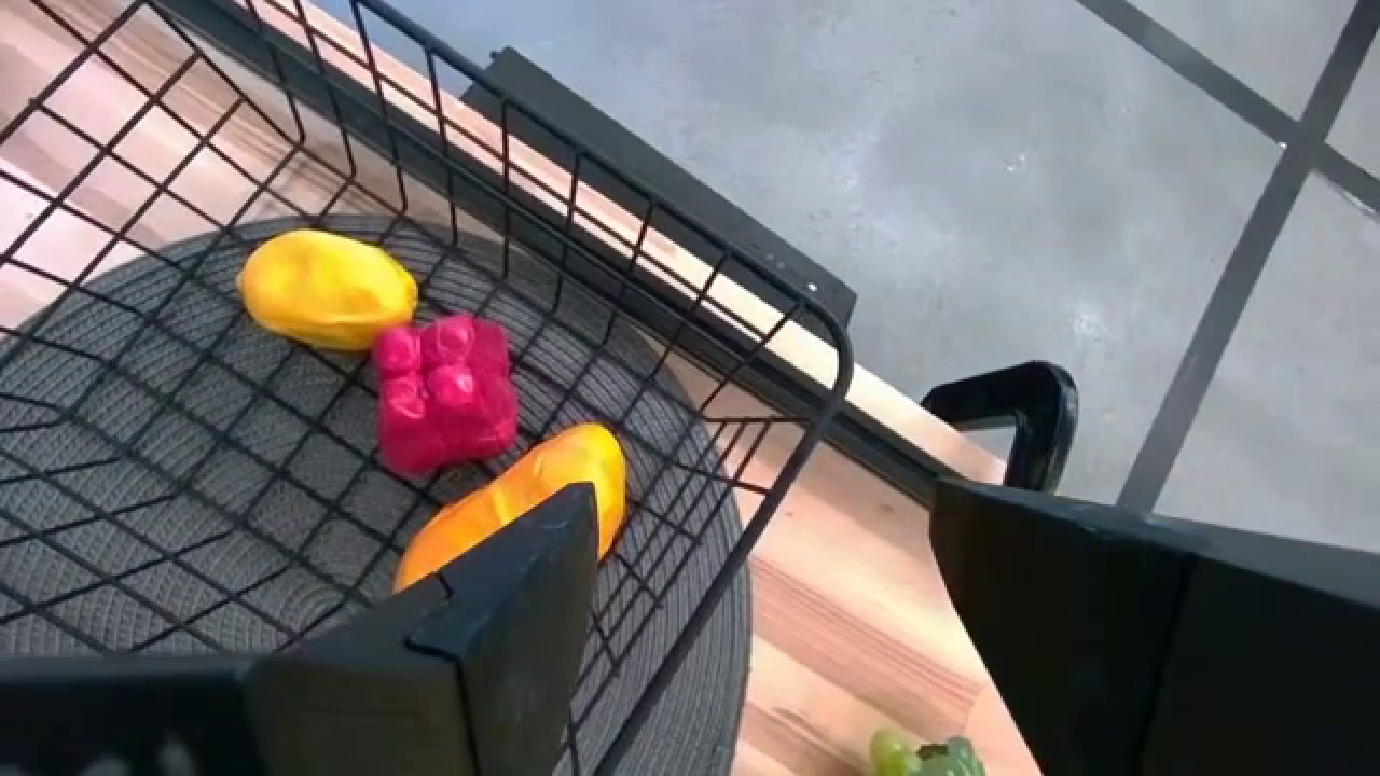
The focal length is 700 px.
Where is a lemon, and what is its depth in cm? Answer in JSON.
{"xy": [326, 289], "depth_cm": 28.1}
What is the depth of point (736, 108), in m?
1.304
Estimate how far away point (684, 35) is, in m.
1.312
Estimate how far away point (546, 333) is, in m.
0.337
